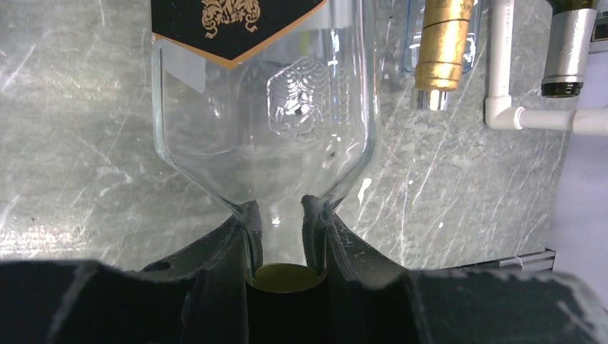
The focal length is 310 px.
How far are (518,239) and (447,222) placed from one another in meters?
0.27

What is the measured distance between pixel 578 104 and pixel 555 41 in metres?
0.62

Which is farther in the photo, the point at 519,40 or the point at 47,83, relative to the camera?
the point at 519,40

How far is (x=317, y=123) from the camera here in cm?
12.2

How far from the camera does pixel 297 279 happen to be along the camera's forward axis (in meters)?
0.11

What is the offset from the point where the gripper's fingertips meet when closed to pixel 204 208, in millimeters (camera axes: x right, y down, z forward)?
(-80, 13, 122)

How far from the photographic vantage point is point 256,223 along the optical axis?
120mm

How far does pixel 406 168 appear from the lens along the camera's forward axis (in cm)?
40.2

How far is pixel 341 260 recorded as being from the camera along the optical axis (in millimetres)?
83

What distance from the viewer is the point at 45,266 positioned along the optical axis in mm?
34

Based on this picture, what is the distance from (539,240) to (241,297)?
79.8 centimetres

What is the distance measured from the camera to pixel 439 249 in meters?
0.47

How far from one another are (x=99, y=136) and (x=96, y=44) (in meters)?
0.06

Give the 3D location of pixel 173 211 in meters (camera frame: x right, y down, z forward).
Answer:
(-0.108, 0.031, 0.258)

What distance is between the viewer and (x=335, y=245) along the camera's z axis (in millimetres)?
94

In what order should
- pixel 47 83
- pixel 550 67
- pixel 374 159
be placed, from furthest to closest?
1. pixel 374 159
2. pixel 550 67
3. pixel 47 83

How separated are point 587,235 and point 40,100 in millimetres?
966

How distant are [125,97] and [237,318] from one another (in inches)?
7.71

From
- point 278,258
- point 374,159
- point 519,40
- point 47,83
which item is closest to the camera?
point 278,258

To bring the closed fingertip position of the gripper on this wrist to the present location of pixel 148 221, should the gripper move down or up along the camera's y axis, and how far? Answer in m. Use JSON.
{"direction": "down", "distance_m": 0.021}

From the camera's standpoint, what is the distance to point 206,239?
0.10m

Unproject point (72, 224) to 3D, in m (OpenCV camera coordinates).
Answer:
(-0.167, 0.037, 0.222)

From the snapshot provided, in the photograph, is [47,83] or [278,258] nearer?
[278,258]

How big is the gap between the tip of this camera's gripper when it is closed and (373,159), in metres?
0.24

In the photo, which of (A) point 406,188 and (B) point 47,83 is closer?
(B) point 47,83

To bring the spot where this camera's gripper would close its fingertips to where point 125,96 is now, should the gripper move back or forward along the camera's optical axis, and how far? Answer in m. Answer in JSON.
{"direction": "forward", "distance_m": 0.076}

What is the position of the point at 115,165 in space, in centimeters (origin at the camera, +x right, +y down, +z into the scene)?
(-14.1, -0.7, 22.9)
